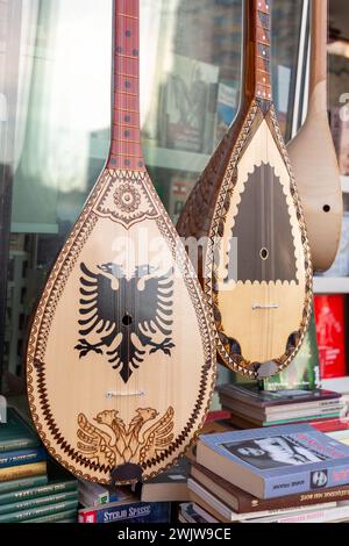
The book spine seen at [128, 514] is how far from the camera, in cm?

103.7 cm from the camera.

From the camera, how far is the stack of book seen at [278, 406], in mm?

Looks like 1164 mm.

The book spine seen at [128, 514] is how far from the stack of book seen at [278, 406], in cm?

That's roughly 26.6 cm.

